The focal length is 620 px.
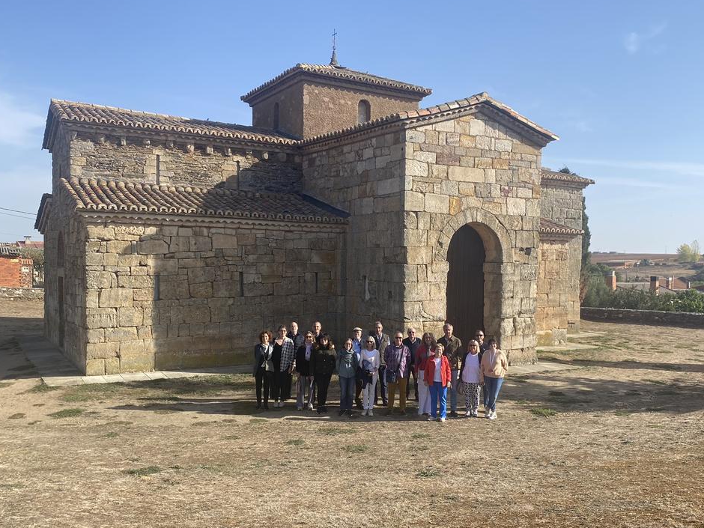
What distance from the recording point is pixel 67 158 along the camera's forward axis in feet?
51.2

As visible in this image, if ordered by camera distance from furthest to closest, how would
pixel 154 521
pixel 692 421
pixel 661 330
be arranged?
pixel 661 330, pixel 692 421, pixel 154 521

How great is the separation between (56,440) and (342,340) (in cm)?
853

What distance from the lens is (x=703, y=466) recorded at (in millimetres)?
6767

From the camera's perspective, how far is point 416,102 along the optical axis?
2128 centimetres

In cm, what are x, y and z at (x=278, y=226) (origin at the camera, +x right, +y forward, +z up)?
(-178, 1528, 91)

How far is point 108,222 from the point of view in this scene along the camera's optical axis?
1336cm

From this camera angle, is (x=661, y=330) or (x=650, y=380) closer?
(x=650, y=380)

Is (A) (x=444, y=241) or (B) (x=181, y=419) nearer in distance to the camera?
(B) (x=181, y=419)

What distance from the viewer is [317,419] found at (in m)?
9.86

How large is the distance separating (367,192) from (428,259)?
242 centimetres

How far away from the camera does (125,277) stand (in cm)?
1351

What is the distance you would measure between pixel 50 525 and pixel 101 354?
8.13 metres

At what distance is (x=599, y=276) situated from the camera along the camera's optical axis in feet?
114

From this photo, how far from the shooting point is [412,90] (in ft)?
68.3

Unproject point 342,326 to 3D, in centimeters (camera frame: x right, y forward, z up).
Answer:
(-24, 1604, -164)

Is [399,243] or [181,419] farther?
[399,243]

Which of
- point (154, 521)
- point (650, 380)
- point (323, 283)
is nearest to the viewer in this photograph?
point (154, 521)

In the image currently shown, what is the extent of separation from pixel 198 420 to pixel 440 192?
7.40 metres

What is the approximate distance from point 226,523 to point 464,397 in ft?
22.4

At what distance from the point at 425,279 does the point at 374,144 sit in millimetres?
3454

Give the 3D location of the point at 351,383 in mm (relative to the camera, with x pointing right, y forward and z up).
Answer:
(-3, 10256, -2000)

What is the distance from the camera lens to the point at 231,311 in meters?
14.8
